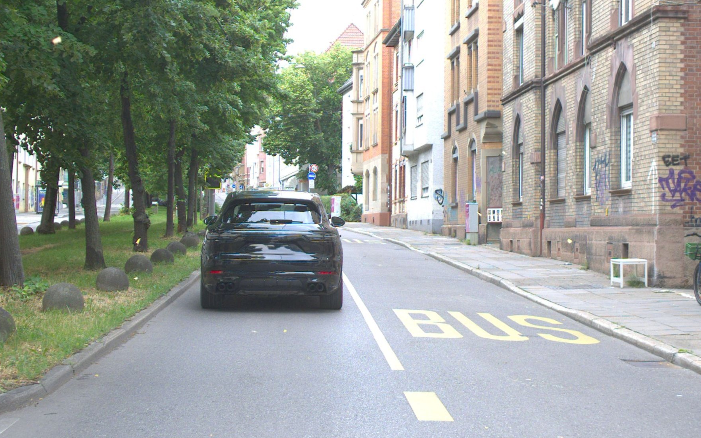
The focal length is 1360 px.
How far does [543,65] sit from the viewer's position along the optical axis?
36.5 meters

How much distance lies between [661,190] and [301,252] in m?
9.65

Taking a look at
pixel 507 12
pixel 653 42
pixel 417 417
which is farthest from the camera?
pixel 507 12

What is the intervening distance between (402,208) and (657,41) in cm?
5267

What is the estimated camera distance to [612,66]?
28636mm

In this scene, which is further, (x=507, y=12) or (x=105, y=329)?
(x=507, y=12)

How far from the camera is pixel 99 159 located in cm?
2506

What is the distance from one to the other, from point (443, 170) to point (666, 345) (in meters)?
43.2

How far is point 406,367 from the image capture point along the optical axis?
12716 mm

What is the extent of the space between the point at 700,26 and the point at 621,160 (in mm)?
4179

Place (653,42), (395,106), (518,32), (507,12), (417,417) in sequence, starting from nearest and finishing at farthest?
1. (417,417)
2. (653,42)
3. (518,32)
4. (507,12)
5. (395,106)

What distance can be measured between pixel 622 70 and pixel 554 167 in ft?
27.0

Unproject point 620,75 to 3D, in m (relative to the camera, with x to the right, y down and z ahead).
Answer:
(5.53, -2.92, 27.83)

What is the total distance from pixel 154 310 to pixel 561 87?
20043 mm

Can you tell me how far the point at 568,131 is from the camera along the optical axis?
115 feet

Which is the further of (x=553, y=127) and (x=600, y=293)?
(x=553, y=127)

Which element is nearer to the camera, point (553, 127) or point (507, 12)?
point (553, 127)

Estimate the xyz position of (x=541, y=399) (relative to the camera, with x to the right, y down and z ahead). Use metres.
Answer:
(1.52, 1.43, 10.80)

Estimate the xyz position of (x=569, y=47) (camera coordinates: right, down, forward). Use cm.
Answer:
(569, -442, 3525)

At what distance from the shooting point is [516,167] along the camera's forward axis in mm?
40643

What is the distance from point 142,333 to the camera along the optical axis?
15.4 m

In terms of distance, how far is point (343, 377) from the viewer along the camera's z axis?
11802mm

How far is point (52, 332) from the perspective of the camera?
1313 centimetres
